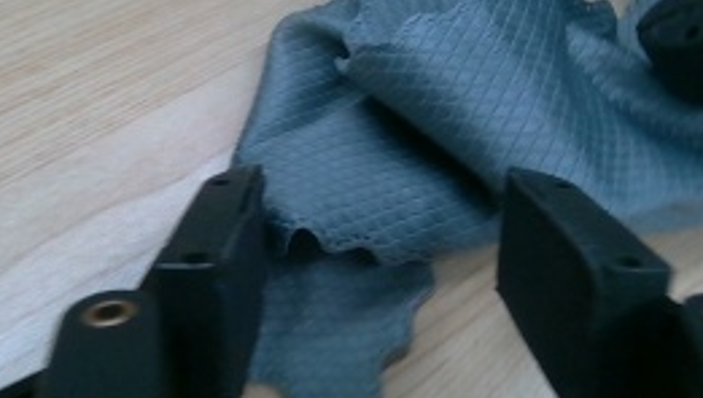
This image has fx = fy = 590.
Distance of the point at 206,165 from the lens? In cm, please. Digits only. 13.3
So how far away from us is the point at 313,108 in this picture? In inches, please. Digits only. 4.9
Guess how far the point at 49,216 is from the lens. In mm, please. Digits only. 122
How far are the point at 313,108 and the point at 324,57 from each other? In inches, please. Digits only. 0.5
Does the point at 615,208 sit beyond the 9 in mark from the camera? No
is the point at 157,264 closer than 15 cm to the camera Yes
